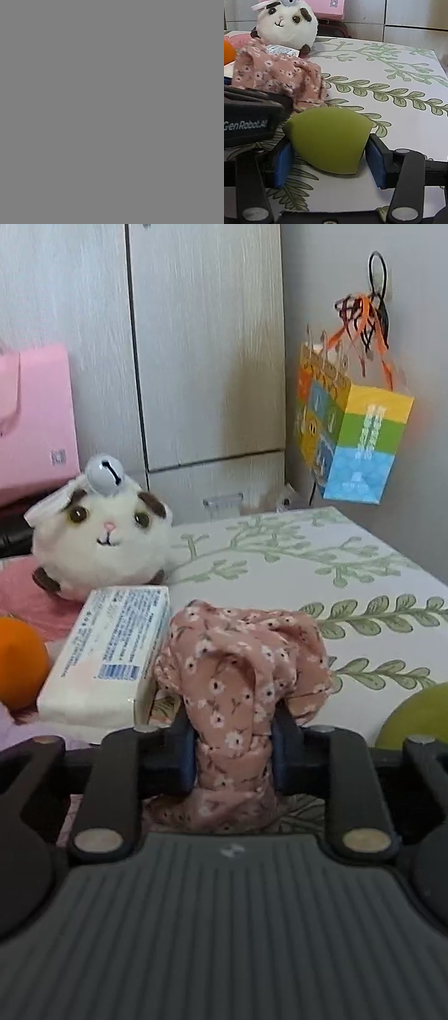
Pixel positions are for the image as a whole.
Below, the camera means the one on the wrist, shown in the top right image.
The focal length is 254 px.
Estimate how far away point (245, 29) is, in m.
1.06
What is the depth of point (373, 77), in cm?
26.4
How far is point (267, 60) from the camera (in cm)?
17.2
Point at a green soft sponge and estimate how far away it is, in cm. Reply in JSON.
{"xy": [330, 139], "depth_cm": 12.7}
